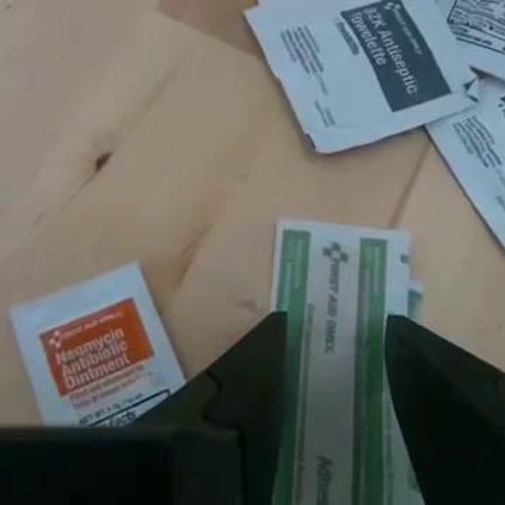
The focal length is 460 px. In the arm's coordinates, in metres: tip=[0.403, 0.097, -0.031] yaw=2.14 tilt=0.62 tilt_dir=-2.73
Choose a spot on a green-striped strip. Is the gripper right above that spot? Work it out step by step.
Green-striped strip: at (333, 337)
Going straight down, the gripper lands at: (333, 332)
Error right in the picture ~ -0.001 m
Error up in the picture ~ -0.001 m
Picture right, in the arm's axes = (cos(yaw), sin(yaw)) = (cos(2.14), sin(2.14)) = (-0.539, 0.842)
Picture up, in the arm's axes = (-sin(yaw), cos(yaw)) = (-0.842, -0.539)
Move = error right * picture right + error up * picture up = -0.001 * (-0.539, 0.842) + (-0.001) * (-0.842, -0.539) = (0.001, 0.000) m
Target = tip + move = (0.403, 0.097) + (0.001, 0.000) = (0.404, 0.097) m
Distance to move = sqrt(0.001**2 + 0.000**2) = 0.001 m
Lined up (within 0.02 m)? 0.001 < 0.02, so yes
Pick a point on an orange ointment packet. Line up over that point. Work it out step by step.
Orange ointment packet: at (96, 349)
Going straight down, the gripper lands at: (333, 332)
Error right in the picture ~ -0.058 m
Error up in the picture ~ -0.005 m
Picture right, in the arm's axes = (cos(yaw), sin(yaw)) = (cos(2.14), sin(2.14)) = (-0.539, 0.842)
Picture up, in the arm's axes = (-sin(yaw), cos(yaw)) = (-0.842, -0.539)
Move = error right * picture right + error up * picture up = -0.058 * (-0.539, 0.842) + (-0.005) * (-0.842, -0.539) = (0.035, -0.046) m
Target = tip + move = (0.403, 0.097) + (0.035, -0.046) = (0.438, 0.051) m
Distance to move = sqrt(0.035**2 + (-0.046)**2) = 0.058 m
Lined up before moving (within 0.02 m)? 0.058 >= 0.02, so no
